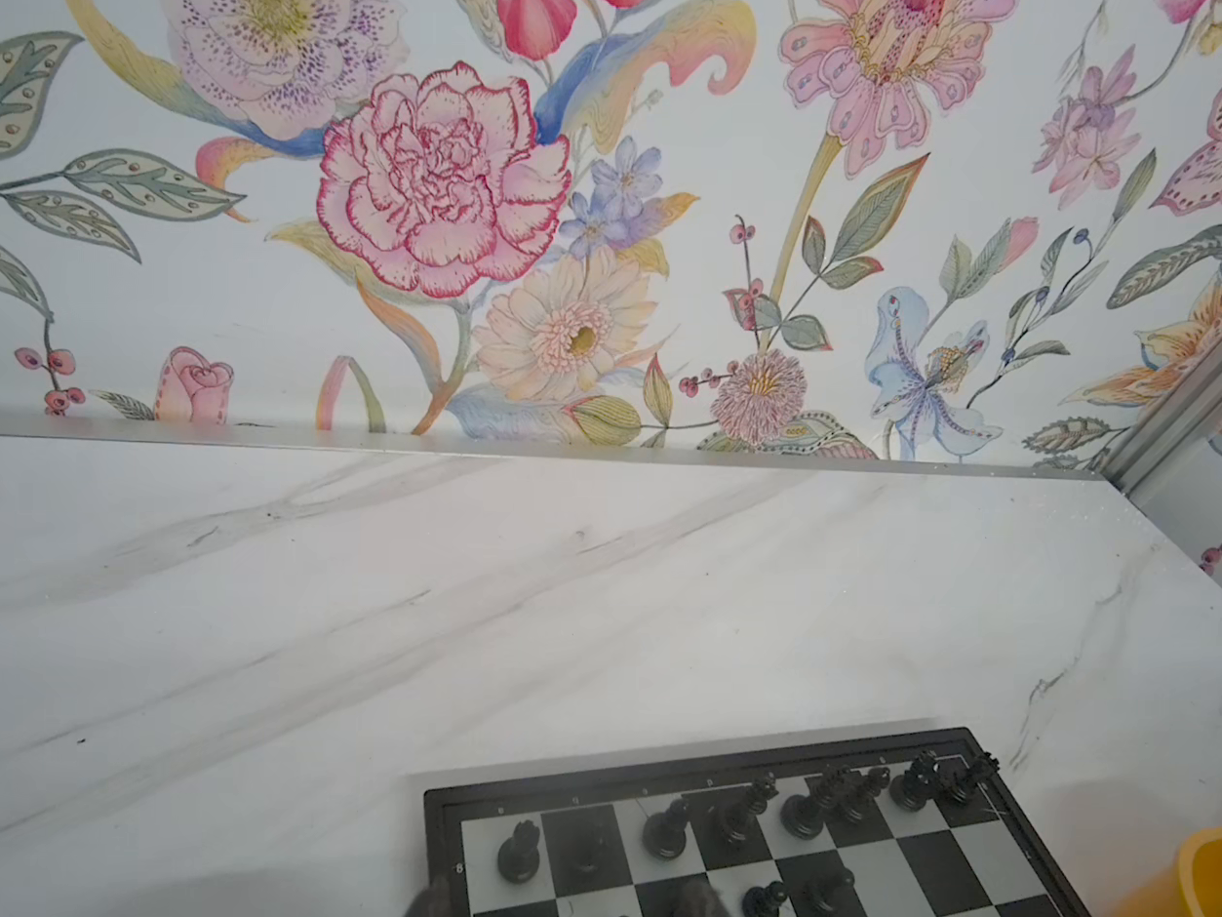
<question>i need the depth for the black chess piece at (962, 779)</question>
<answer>~36 centimeters</answer>
